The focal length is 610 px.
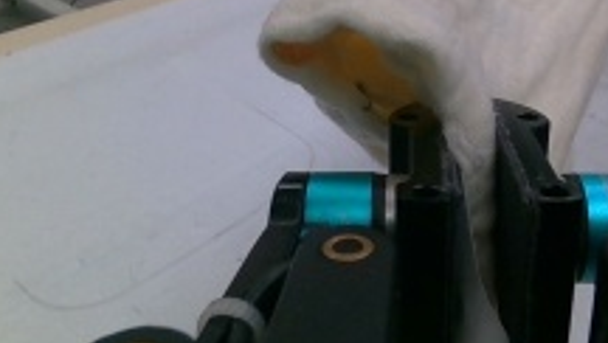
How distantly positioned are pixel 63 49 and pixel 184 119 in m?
0.125

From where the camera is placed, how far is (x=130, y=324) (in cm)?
25.0

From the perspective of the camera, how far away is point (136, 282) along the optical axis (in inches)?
10.49

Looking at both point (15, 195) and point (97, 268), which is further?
point (15, 195)

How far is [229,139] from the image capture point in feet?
1.114

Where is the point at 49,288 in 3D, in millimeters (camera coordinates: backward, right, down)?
(-267, -100, 46)

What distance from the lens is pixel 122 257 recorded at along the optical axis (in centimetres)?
27.8

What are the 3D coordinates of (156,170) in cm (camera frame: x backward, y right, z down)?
(-32.3, -7.2, -0.2)

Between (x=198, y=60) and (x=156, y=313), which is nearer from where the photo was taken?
(x=156, y=313)

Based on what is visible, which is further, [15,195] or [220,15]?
[220,15]

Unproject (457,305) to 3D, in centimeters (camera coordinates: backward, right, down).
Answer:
(-8.9, 2.3, 2.0)

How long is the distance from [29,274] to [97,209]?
41 millimetres

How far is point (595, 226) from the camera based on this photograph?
0.254ft

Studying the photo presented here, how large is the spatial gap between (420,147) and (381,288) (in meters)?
0.032

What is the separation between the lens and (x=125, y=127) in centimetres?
35.3

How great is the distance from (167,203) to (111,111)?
9.3 cm

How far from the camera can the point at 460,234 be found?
0.087 m

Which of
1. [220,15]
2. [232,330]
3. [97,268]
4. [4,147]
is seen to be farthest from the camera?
[220,15]

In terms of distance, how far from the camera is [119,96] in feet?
1.237

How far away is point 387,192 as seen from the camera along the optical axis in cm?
8.4

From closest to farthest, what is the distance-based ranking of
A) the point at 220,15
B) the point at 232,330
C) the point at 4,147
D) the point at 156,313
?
the point at 232,330, the point at 156,313, the point at 4,147, the point at 220,15

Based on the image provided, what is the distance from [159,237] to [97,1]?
1.986m

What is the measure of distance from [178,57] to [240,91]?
0.203ft
